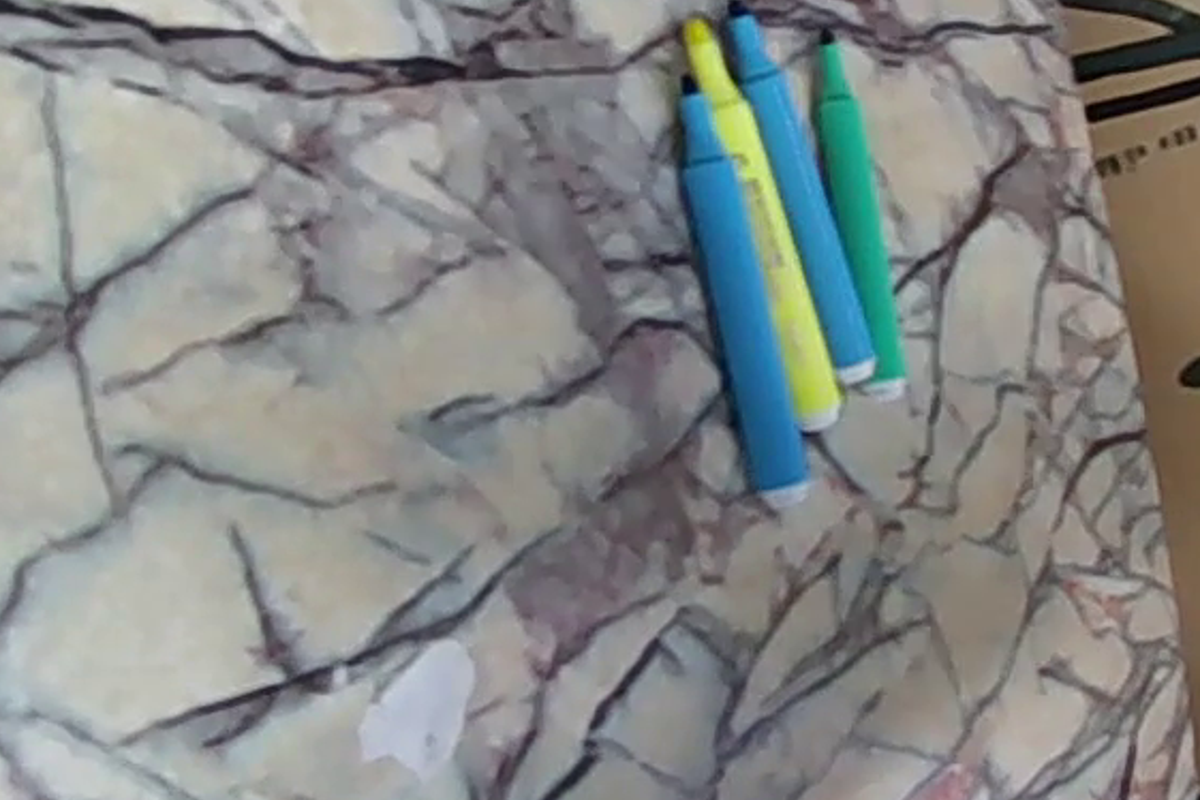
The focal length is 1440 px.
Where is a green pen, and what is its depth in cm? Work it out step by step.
Pixel: (843, 140)
Edges: (823, 37), (890, 395)
Apparent size = √((890 - 823)² + (395 - 37)²) = 364 px
Physical size ≈ 11.9 cm
Distance = focal length × physical size / apparent size = 1440 × 11.9 / 364 = 47.1 cm
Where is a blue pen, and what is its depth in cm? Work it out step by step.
Pixel: (835, 291)
Edges: (738, 7), (864, 378)
Apparent size = √((864 - 738)² + (378 - 7)²) = 392 px
Physical size ≈ 11.9 cm
Distance = focal length × physical size / apparent size = 1440 × 11.9 / 392 = 43.7 cm
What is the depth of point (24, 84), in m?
0.235
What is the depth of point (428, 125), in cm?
32.0
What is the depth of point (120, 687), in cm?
22.6
